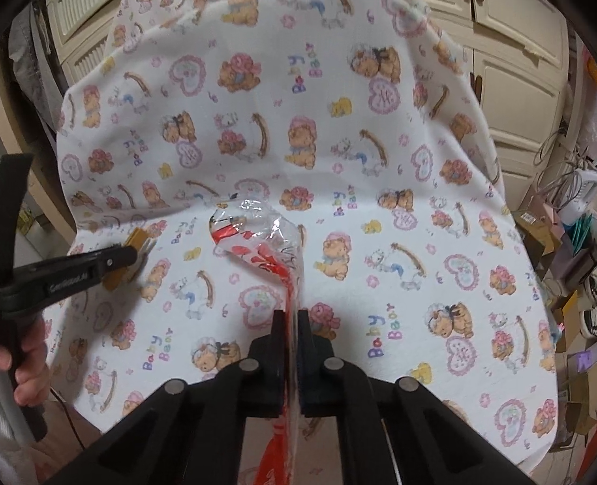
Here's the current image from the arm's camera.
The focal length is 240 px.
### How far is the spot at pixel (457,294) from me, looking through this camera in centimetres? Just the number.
15.3

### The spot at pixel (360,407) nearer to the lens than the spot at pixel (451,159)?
Yes.

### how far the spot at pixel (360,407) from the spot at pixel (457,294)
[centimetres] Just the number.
14.3

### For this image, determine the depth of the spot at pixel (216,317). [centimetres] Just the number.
16.6

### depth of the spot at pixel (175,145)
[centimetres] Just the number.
18.1

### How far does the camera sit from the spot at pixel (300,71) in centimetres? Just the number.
14.0

